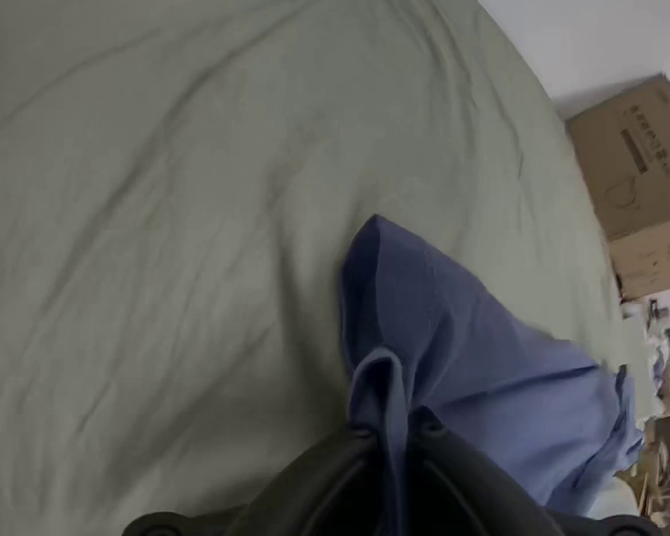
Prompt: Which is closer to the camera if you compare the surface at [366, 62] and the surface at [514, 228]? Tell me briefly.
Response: The surface at [366, 62] is closer.

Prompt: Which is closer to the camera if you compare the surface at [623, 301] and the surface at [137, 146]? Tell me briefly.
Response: The surface at [137, 146] is closer.

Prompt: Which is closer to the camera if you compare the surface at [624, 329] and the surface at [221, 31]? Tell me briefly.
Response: The surface at [221, 31] is closer.

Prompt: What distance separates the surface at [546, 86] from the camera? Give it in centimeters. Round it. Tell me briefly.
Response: Roughly 92 cm.

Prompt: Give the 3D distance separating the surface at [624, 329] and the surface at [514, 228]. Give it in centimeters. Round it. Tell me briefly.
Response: About 75 cm.

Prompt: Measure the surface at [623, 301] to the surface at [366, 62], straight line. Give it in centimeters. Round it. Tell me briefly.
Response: About 107 cm, straight-line.

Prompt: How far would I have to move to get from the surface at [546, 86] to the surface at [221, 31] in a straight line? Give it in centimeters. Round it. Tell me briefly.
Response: Somewhere around 128 cm.

